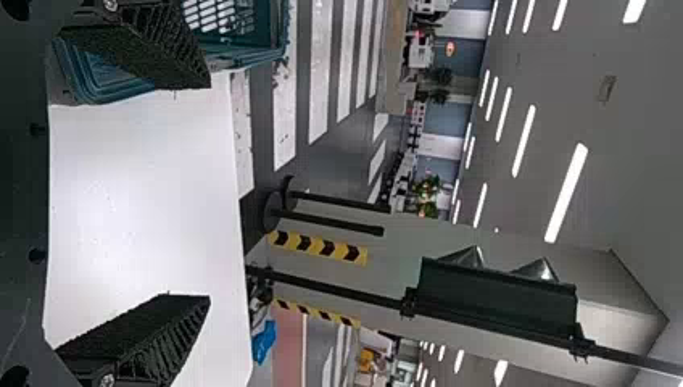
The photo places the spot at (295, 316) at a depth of 3.3 metres.
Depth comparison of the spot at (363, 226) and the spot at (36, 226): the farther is the spot at (363, 226).
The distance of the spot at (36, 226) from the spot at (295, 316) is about 3.4 metres.
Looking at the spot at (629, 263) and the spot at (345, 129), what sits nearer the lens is the spot at (629, 263).
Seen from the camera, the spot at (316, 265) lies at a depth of 2.8 metres.
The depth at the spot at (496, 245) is 2.8 metres.
